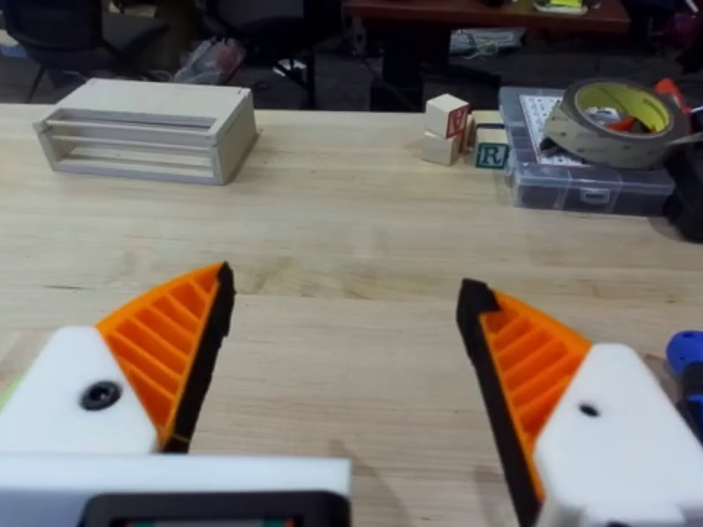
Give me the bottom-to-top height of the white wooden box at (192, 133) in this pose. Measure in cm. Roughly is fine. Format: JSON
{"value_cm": 5}
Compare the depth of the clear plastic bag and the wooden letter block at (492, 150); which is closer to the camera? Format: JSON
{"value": "wooden letter block"}
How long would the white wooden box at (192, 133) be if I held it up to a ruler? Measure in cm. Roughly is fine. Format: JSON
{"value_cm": 21}
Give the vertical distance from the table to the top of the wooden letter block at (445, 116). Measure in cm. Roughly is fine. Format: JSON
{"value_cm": 6}
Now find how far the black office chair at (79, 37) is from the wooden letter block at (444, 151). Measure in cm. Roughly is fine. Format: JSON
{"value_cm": 189}
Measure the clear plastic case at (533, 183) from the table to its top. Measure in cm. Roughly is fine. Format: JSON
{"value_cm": 3}
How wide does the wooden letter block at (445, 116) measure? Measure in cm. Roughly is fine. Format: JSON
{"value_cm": 4}
